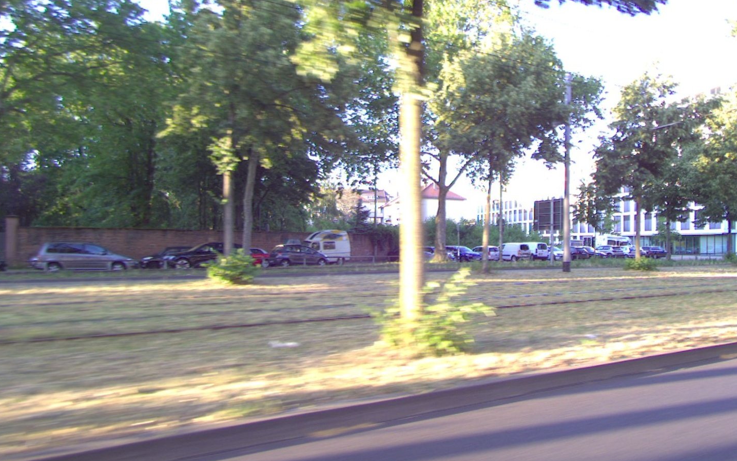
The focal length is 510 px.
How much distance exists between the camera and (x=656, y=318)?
8.91m

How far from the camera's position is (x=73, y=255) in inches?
1016

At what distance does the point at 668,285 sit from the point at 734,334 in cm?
922

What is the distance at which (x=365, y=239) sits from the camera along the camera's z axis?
150ft

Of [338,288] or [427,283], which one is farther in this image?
[338,288]

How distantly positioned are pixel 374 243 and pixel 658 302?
35247 millimetres

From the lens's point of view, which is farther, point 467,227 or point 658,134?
point 467,227

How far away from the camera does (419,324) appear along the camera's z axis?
564cm

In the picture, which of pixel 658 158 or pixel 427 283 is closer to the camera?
pixel 427 283

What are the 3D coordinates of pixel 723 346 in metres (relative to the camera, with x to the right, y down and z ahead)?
(4.70, 1.47, 6.33)

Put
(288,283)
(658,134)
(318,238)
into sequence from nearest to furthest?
(288,283), (658,134), (318,238)

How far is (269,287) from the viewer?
576 inches

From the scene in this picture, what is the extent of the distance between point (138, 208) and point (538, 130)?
28086mm

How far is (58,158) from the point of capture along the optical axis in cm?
5540

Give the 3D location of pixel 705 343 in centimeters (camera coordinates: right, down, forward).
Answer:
(436, 141, 621)

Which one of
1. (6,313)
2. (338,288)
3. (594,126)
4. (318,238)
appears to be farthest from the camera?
(318,238)

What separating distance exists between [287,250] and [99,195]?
66.3 ft

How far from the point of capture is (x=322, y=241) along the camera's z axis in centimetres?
3901

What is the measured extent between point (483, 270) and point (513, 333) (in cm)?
1290

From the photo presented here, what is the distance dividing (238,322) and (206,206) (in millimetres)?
42313

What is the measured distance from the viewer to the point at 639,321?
27.2ft

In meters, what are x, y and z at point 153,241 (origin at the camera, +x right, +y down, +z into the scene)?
(-14.79, 0.72, 36.27)

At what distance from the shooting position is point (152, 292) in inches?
515
